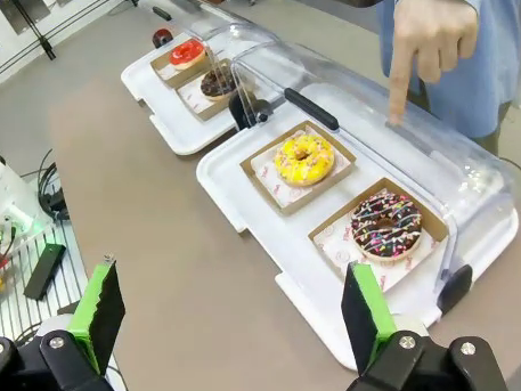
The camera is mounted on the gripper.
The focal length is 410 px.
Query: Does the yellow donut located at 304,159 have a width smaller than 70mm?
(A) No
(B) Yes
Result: (A)
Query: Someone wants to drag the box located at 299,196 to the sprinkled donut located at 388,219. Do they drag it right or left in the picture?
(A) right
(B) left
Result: (A)
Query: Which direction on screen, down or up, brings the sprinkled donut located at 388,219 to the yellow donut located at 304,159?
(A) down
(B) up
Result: (B)
